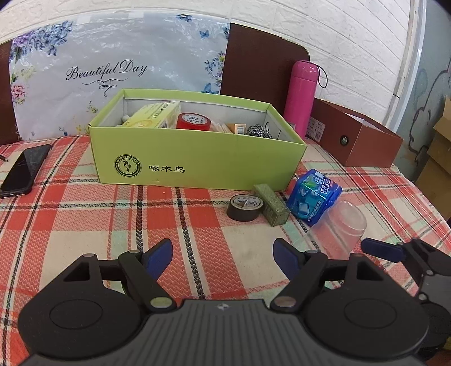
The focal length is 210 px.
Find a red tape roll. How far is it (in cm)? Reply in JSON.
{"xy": [187, 121], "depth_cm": 26.3}
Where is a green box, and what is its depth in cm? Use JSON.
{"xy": [129, 155], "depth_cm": 23.3}
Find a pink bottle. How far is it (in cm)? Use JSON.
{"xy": [304, 73], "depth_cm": 37.8}
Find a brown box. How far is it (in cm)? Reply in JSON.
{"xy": [353, 137], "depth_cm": 38.6}
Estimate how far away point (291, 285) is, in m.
0.068
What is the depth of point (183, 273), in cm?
18.4
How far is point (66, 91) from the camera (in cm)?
30.1
